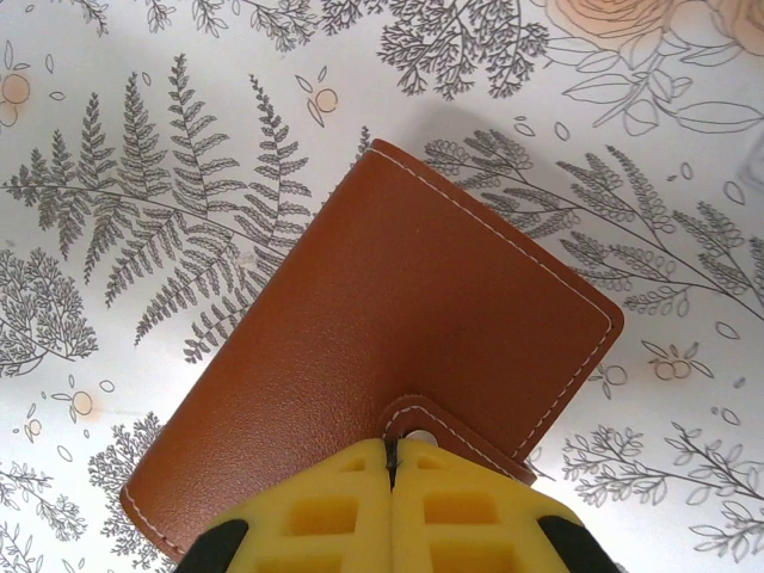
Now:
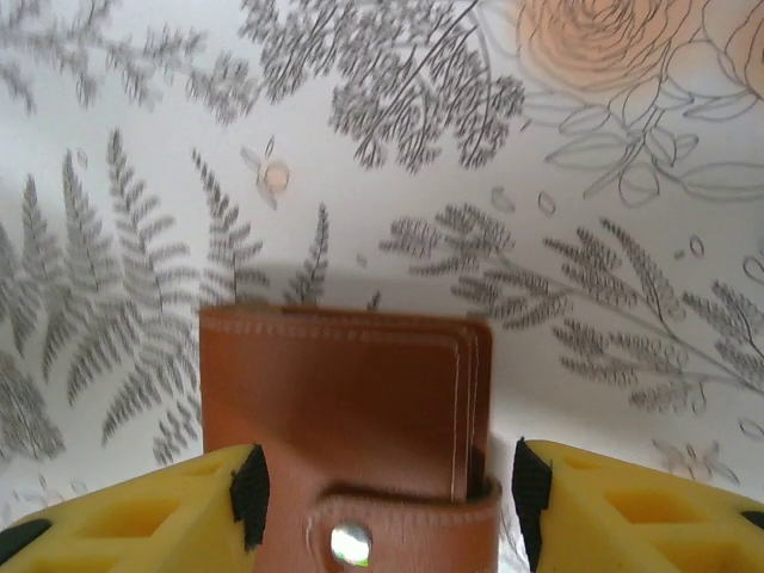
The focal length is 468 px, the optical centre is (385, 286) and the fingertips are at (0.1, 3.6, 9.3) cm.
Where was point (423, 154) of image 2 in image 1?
[458, 85]
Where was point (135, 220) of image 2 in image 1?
[190, 135]
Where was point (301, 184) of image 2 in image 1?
[348, 106]
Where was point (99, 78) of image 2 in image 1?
[171, 6]
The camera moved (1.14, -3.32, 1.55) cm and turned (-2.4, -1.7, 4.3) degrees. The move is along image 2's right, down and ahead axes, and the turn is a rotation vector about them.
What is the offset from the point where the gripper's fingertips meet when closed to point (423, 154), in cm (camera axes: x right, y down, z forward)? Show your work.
In image 1: (458, 85)
Lens distortion: small
Without the rotation = (458, 85) rotated by (2.4, 1.7, -4.3) degrees = (457, 55)
Shift in y = 55 - 154 = -99 px
Pixels from centre = 55 - 286 = -231 px
Depth = (focal length * move down - pixels from centre * move ahead) / shift = (468 * (-3.32) - (-231) * 1.55) / (-99) = (-1553.76 - (-358.05)) / (-99) = -1195.71 / (-99) = 12.1 cm
Right of the camera = (x - centre x) * depth / focal length = (423 - 385) * 12.1 / 468 = 1.0 cm
Down from the camera = (y - centre y) * depth / focal length = (154 - 286) * 12.1 / 468 = -3.4 cm
Offset = (right, down, depth) - fingertips = (1.0, -3.4, 12.1) - (0.1, 3.6, 9.3) = (0.9, -7.0, 2.8) cm
Would the fingertips close on that exact spot? no
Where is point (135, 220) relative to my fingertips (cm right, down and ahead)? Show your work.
In image 1: (190, 135)
Lens distortion: small
Without the rotation = (190, 135) rotated by (2.4, 1.7, -4.3) degrees = (192, 130)
Shift in y = 130 - 220 = -90 px
Pixels from centre = 130 - 286 = -156 px
Depth = (focal length * move down - pixels from centre * move ahead) / shift = (468 * (-3.32) - (-156) * 1.55) / (-90) = (-1553.76 - (-241.8)) / (-90) = -1311.96 / (-90) = 14.6 cm
Right of the camera = (x - centre x) * depth / focal length = (135 - 385) * 14.6 / 468 = -7.8 cm
Down from the camera = (y - centre y) * depth / focal length = (220 - 286) * 14.6 / 468 = -2.1 cm
Offset = (right, down, depth) - fingertips = (-7.8, -2.1, 14.6) - (0.1, 3.6, 9.3) = (-7.9, -5.7, 5.3) cm
Would the fingertips close on that exact spot? no
